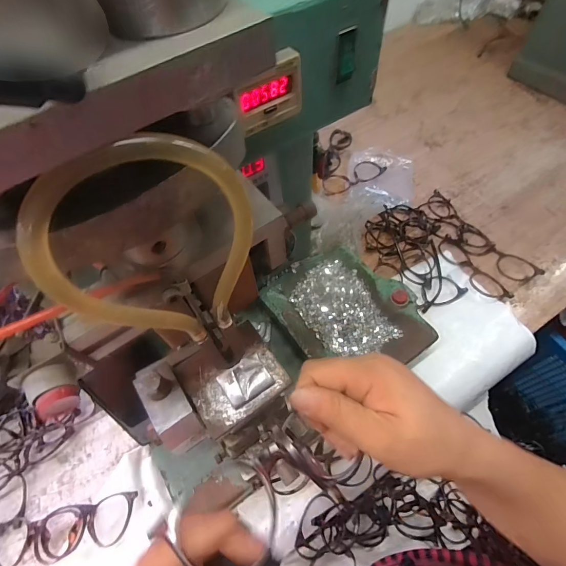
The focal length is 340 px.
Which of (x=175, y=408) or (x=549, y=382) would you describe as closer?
(x=175, y=408)

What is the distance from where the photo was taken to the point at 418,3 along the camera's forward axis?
1214 millimetres

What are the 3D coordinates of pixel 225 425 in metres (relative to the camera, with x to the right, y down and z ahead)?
(-0.048, 0.117, 0.275)

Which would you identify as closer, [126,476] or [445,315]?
[126,476]

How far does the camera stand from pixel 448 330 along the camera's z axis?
0.53m

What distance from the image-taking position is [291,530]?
383mm

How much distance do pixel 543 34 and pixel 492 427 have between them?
116.2cm

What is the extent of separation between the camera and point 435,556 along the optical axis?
0.36 metres

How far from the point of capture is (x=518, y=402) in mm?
1179

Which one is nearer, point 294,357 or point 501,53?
point 294,357

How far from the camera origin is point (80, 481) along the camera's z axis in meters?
0.44

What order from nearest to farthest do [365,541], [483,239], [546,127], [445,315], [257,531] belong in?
1. [257,531]
2. [365,541]
3. [445,315]
4. [483,239]
5. [546,127]

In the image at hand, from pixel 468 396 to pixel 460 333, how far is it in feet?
0.33

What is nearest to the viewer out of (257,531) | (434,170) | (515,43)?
(257,531)

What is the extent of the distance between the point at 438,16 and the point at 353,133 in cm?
82.5

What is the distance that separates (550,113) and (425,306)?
3.220 ft

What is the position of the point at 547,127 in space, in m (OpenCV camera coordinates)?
(0.767, -0.450, 0.987)

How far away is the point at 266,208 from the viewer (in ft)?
0.61

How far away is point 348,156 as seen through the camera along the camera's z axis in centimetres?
77.0

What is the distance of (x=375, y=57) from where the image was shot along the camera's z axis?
0.24m

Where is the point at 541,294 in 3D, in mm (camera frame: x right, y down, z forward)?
(452, 20, 595)

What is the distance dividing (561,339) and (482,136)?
0.72 metres

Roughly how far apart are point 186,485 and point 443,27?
158.8 cm
